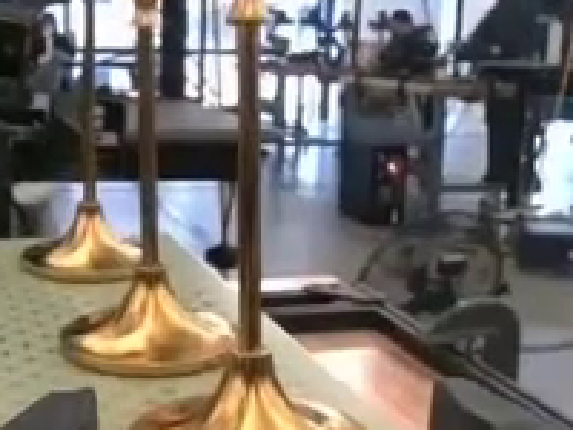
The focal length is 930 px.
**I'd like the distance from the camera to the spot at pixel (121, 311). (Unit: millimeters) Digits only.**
330

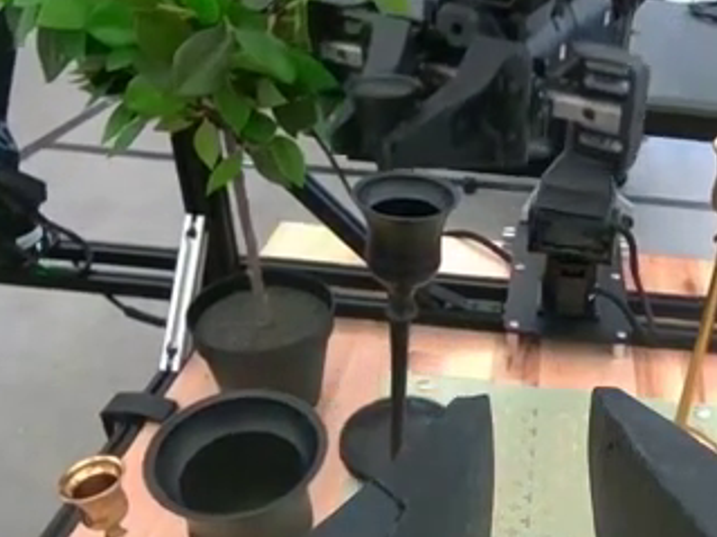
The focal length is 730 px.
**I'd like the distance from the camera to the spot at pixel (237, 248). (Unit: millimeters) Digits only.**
768

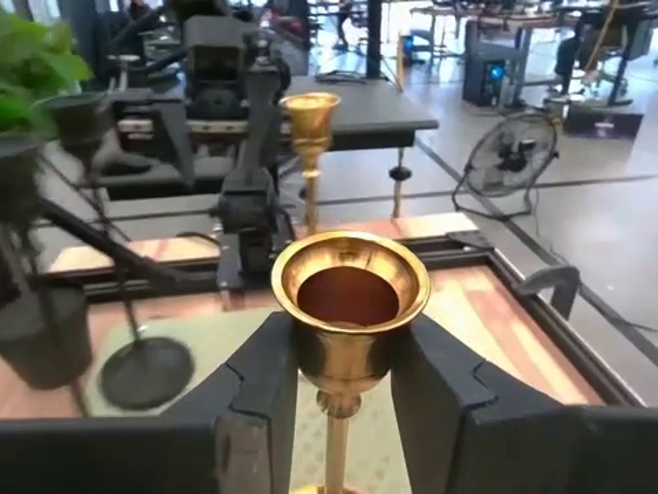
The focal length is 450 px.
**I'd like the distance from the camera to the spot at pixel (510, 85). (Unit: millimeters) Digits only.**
4757

